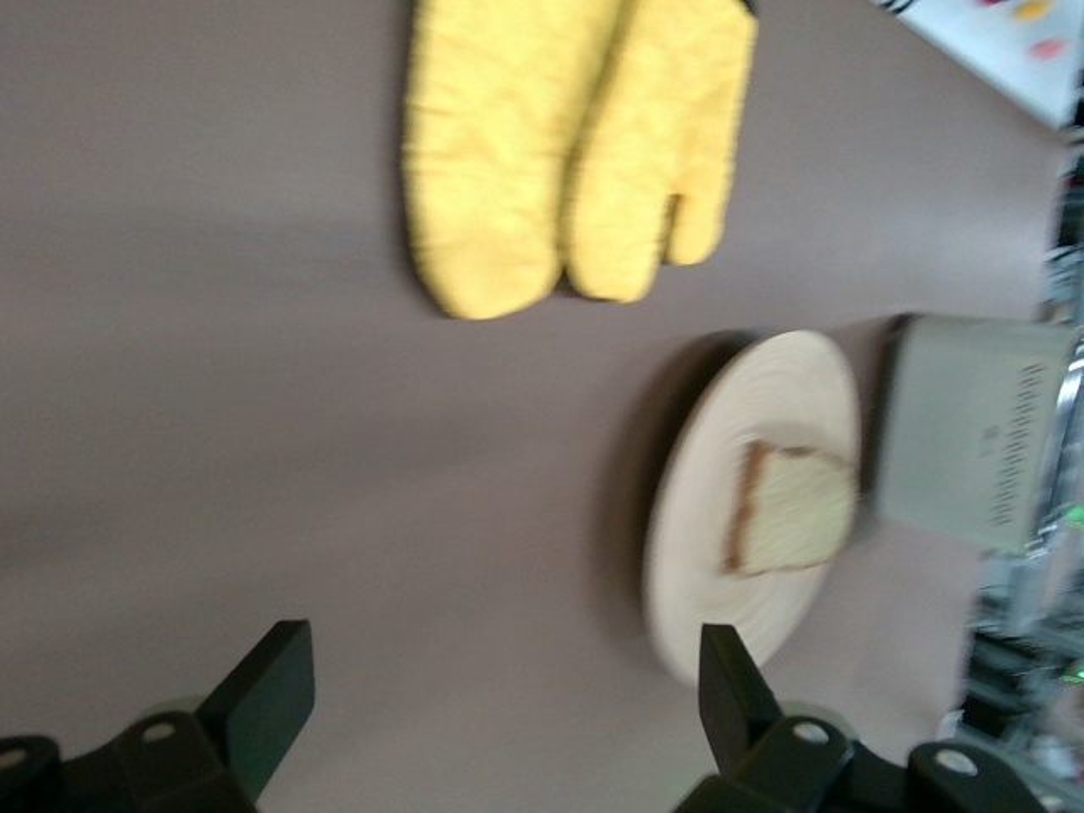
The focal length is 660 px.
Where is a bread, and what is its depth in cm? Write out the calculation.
Pixel: (793, 507)
Edges: (779, 570), (807, 450)
Size in pixels = √((807 − 779)² + (570 − 450)²) = 123 px
Real size ≈ 11.4 cm
Depth = focal length × real size ÷ size in pixels = 660 × 11.4 ÷ 123 = 61.2 cm
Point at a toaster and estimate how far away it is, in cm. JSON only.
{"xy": [967, 434], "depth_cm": 68.2}
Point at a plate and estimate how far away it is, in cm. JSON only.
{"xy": [712, 559], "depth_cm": 54.0}
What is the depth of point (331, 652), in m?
0.335
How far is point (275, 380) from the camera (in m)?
0.291
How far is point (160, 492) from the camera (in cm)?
26.7
